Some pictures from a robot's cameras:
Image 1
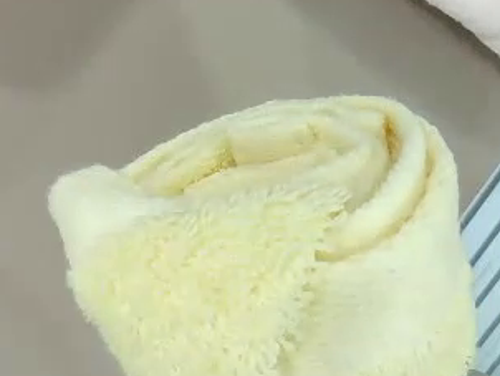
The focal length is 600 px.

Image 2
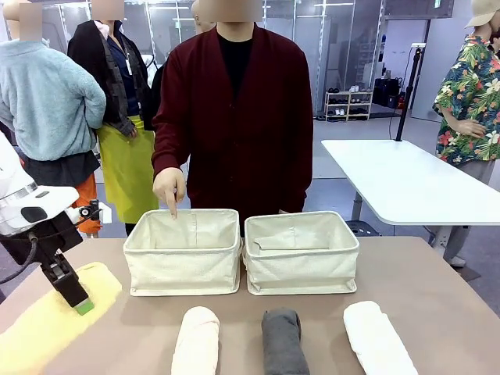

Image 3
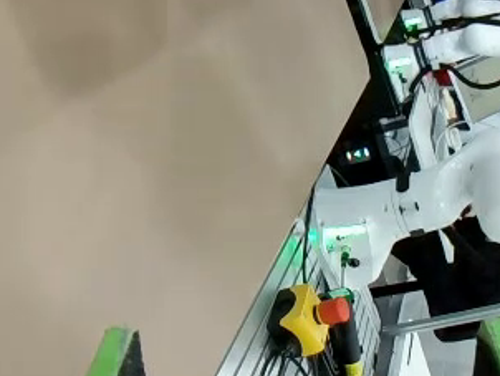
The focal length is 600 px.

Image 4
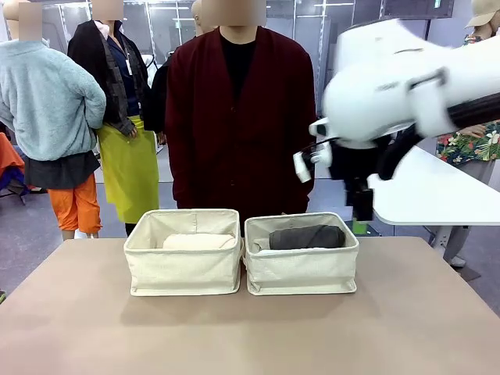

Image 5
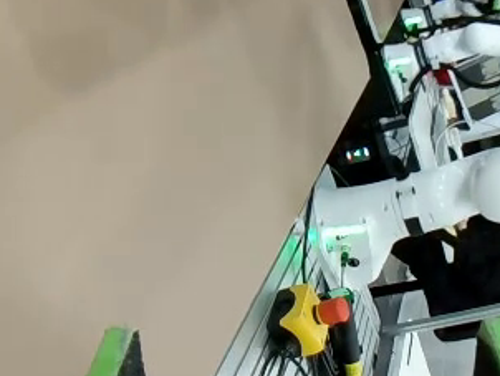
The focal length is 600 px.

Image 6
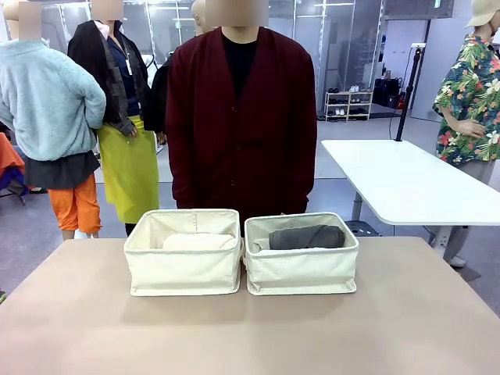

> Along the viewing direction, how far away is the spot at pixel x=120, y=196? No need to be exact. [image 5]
Around 377 millimetres.
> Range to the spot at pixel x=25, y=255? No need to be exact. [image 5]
The depth is 295 millimetres.
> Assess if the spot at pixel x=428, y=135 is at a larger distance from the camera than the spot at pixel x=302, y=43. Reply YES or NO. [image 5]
YES
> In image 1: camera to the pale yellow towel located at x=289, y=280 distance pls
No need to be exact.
About 93 millimetres.
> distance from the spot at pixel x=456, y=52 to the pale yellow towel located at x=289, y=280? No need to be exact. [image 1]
It's about 256 millimetres.
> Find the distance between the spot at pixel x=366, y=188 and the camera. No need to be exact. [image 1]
Roughly 105 millimetres.
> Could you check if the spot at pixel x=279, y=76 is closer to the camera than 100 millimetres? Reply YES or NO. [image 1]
NO
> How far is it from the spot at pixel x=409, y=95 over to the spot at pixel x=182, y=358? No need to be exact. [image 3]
It's about 1927 millimetres.
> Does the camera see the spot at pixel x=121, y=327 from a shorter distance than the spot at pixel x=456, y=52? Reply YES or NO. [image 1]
YES
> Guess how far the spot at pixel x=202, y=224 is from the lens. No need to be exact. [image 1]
Estimated at 100 millimetres.
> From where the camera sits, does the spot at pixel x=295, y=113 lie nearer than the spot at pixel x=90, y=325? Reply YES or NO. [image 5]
NO
